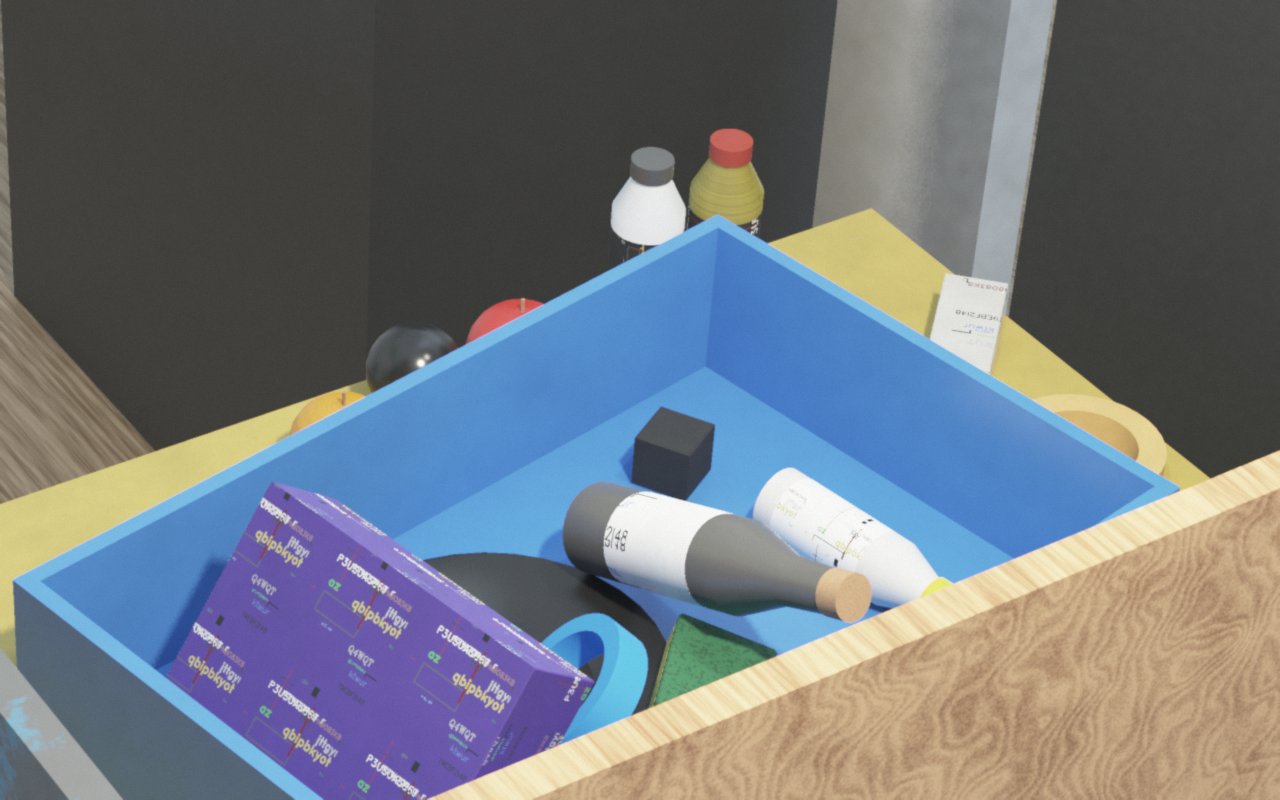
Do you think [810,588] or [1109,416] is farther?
[1109,416]

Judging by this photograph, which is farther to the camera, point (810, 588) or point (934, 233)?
point (934, 233)

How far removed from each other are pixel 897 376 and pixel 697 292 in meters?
0.17

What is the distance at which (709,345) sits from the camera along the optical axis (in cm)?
252.9

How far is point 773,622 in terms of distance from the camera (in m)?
2.32

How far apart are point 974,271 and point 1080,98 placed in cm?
87.0

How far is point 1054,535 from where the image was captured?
2.35m

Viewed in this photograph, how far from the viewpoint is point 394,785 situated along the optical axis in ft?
6.70

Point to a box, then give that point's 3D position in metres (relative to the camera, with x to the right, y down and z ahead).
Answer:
(367, 661), at (-0.155, 0.149, 2.068)

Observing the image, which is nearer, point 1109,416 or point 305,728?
point 305,728

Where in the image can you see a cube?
(673,453)

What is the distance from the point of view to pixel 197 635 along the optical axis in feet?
7.00

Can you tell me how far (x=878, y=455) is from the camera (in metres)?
2.45

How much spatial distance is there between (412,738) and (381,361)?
45.3 cm

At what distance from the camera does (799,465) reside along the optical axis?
245.6 centimetres

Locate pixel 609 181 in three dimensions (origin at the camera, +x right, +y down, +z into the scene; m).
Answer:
(-0.029, -0.207, 3.444)

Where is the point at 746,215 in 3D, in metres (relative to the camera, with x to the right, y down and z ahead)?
(0.075, -0.129, 2.548)

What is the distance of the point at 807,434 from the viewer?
2485 millimetres

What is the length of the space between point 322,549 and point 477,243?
1307 millimetres
